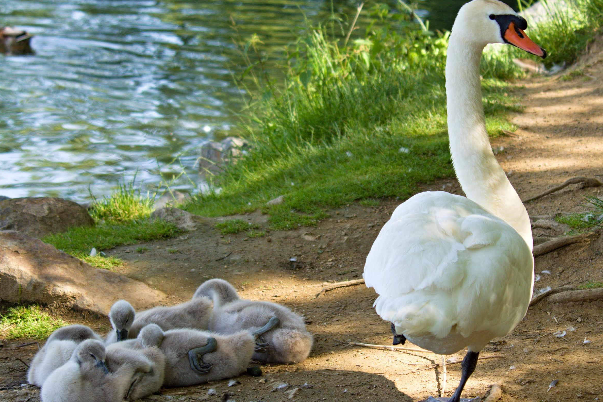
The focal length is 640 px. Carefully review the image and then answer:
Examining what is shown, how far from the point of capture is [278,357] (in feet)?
13.3

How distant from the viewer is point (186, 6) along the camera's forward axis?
19.8 meters

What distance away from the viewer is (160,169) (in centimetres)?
974

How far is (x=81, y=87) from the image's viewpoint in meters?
12.7

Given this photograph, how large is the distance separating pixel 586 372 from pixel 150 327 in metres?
2.45

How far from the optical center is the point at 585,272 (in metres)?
4.63

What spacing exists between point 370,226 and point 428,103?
285cm

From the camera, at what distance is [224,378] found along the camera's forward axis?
153 inches

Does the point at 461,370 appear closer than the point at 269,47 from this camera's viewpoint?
Yes

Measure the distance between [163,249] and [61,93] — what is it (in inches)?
305

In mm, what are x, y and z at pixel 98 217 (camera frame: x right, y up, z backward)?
(-2350, -187, -7343)

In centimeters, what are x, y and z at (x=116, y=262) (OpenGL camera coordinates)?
(-158, -53, -542)

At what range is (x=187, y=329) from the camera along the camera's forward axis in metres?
4.00

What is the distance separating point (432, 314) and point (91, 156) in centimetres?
846

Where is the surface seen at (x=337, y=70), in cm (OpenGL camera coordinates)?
(52, 189, -931)

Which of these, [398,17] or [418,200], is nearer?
[418,200]

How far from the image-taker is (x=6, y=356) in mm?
4093

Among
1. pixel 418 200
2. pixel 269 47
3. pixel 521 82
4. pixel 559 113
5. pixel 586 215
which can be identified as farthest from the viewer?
pixel 269 47

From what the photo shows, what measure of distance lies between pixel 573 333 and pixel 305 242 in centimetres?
253

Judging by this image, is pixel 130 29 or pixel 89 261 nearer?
pixel 89 261

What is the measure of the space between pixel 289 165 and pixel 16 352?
4.24 meters

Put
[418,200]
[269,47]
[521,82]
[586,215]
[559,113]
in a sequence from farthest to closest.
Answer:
1. [269,47]
2. [521,82]
3. [559,113]
4. [586,215]
5. [418,200]

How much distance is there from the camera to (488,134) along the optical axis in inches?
283
